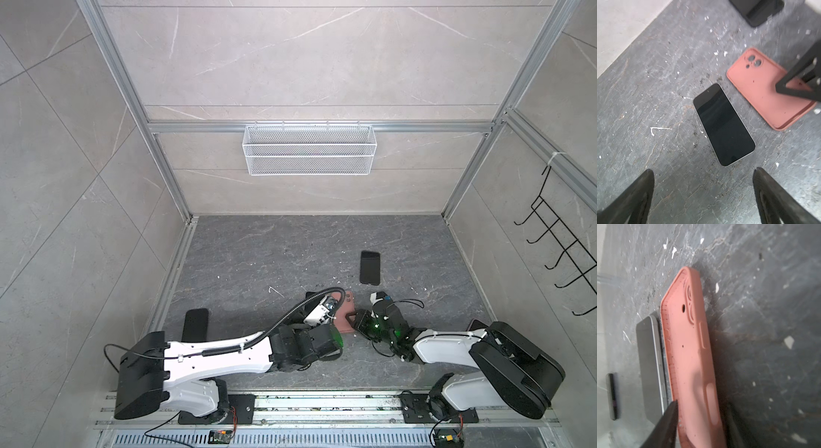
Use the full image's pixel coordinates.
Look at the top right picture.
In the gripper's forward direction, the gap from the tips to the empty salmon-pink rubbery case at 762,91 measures 6.3 inches.
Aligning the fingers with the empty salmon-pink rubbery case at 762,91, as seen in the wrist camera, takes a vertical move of 0.2 inches up.
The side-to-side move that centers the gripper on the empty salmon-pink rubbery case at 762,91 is 4.5 inches right.
